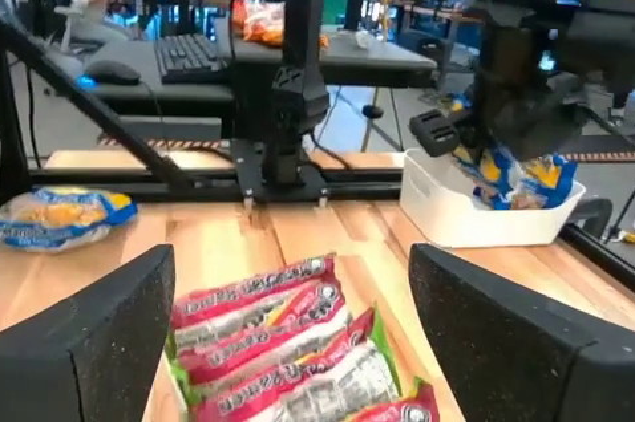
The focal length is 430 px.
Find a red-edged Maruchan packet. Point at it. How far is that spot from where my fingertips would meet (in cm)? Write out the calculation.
Where the fingertips would meet: at (297, 258), depth ≈ 10.9 cm
Red-edged Maruchan packet: at (223, 309), depth ≈ 26.9 cm
Forward = object depth - fingertip depth = 26.9 - 10.9 = 16.0 cm
Right of the fingertips ≈ -3.1 cm
Down from the fingertips ≈ 6.0 cm
Straight-line distance = √(forward² + right² + down²) = √(16.0² + (-3.1)² + 6.0²) = 17.4 cm
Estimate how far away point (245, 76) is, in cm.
86.1
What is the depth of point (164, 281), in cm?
9.3
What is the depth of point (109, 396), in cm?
6.9
